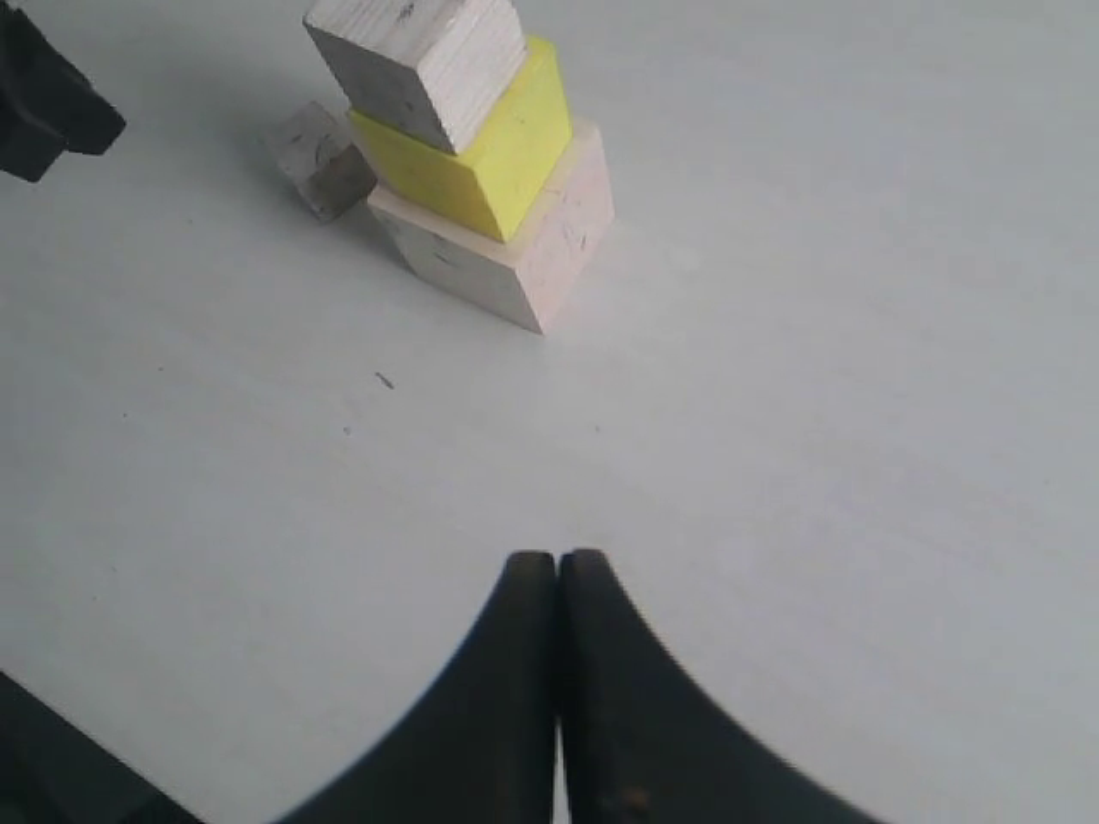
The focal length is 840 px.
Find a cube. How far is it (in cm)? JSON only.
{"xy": [425, 67], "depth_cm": 27.3}
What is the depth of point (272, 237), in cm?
48.6
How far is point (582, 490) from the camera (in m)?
0.41
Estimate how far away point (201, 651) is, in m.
0.41
